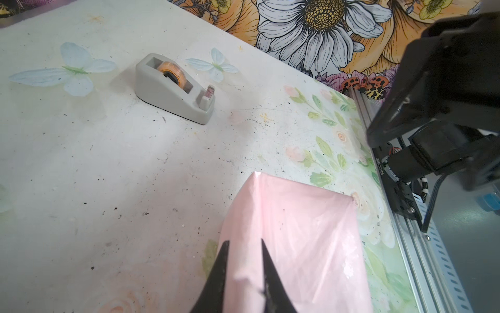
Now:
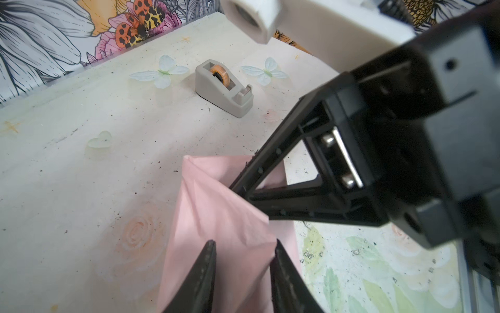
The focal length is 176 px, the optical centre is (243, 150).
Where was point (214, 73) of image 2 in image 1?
[165, 72]
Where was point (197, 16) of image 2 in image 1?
out of view
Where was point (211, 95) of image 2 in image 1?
[164, 100]
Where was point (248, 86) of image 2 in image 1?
[211, 87]
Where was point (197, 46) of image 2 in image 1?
[117, 31]
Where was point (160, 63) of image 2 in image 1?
[63, 56]
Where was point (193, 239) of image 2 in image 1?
out of view
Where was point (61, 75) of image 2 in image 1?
out of view
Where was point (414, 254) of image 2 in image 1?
[368, 216]
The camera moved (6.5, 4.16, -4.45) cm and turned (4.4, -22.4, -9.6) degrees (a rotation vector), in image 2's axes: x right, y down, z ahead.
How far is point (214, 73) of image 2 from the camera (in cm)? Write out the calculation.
Match in image 1: (165, 72)
Lens distortion: small, but non-square pixels can throw off triangulation
Depth by eye ~ 32.6 cm
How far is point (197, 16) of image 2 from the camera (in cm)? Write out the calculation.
Match in image 1: out of view, so can't triangulate
Depth by eye ~ 58.9 cm
